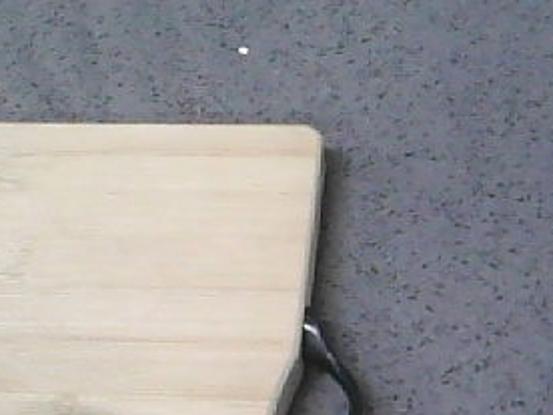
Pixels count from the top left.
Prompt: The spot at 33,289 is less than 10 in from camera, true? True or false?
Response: false

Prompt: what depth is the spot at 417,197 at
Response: 14.6 in

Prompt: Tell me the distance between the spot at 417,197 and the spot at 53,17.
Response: 8.1 in

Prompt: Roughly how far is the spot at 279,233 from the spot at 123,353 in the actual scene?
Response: 2.6 in

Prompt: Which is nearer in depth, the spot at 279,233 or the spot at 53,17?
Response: the spot at 279,233

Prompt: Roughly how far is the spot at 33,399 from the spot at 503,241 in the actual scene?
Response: 6.6 in

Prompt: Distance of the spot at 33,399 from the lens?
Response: 12.3 in

